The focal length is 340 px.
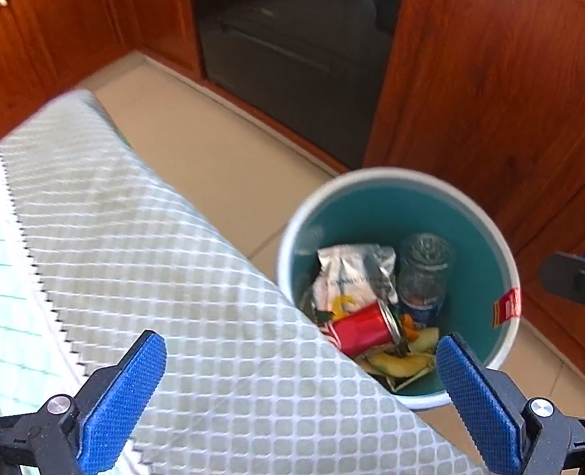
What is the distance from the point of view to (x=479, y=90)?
40.4cm

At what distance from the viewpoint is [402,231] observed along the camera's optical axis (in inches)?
15.14

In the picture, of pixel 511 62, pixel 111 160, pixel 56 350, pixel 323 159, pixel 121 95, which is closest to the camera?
pixel 56 350

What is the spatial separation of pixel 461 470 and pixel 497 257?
218 mm

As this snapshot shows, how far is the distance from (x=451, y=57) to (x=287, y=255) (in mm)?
382

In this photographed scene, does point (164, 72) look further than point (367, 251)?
Yes

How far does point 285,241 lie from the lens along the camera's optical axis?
289mm

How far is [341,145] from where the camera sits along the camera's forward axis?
733 mm

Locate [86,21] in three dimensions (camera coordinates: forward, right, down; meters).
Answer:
(0.878, -0.757, -0.796)

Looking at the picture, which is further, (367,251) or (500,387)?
(367,251)

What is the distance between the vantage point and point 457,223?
33.5 cm

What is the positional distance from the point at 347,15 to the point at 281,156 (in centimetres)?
48.9

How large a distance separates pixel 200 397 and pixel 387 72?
531 millimetres

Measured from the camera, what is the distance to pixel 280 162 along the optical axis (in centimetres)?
91.4

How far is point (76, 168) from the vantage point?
0.262 metres

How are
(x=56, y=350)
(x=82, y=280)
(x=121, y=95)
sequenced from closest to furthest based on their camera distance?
(x=56, y=350), (x=82, y=280), (x=121, y=95)

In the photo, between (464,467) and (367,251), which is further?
(367,251)

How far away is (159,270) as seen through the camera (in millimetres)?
213

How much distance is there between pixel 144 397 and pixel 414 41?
530mm

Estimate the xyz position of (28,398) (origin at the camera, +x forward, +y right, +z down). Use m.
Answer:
(0.161, -0.184, 0.110)

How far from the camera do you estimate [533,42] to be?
0.292 metres

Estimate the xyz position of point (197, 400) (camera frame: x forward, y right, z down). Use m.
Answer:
(0.173, -0.055, 0.093)

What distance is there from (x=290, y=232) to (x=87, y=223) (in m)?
0.171
